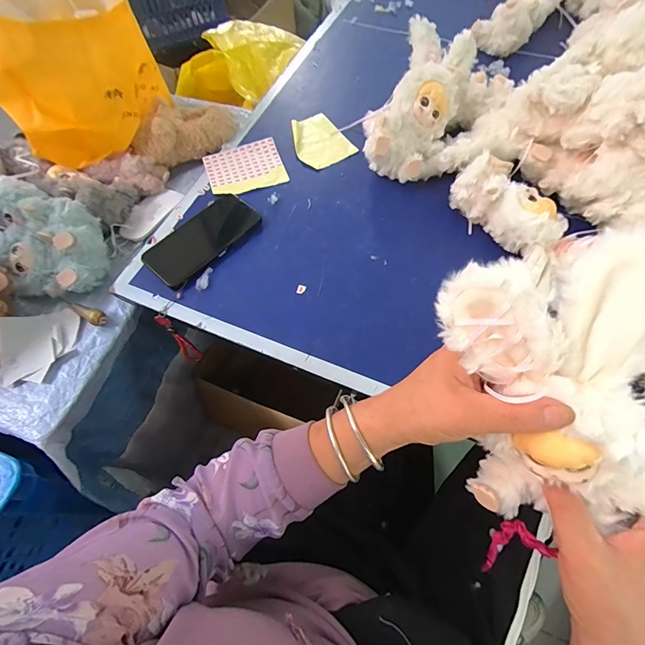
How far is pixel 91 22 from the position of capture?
0.443 meters

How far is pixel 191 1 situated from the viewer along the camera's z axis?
1.174 metres

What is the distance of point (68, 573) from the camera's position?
0.224 m

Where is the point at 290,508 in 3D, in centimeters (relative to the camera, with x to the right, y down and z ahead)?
(-2.8, 16.3, 32.1)

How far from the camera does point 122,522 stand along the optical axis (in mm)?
294

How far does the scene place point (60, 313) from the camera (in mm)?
504

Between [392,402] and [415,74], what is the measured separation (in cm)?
46.9

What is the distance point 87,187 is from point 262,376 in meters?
0.596

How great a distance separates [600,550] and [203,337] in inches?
24.19

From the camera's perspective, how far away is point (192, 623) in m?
0.234

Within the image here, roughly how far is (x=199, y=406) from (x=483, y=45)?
0.895m

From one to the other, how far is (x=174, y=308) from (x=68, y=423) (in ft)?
0.626

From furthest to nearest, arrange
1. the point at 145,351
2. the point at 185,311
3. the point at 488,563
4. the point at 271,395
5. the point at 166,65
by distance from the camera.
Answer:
the point at 166,65 > the point at 271,395 > the point at 145,351 > the point at 185,311 > the point at 488,563

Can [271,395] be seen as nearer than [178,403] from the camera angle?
No

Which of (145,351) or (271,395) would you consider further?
(271,395)

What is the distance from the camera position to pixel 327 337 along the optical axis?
448 millimetres

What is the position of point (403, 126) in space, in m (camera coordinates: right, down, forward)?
(0.114, -0.274, 0.513)

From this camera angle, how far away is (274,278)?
19.61 inches

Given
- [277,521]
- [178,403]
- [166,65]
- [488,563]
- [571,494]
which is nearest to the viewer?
[571,494]

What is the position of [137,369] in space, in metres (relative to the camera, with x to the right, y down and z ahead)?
(-0.278, 0.071, 0.550)

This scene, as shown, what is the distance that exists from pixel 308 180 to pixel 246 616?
0.539 metres

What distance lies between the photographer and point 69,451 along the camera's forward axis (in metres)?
0.475
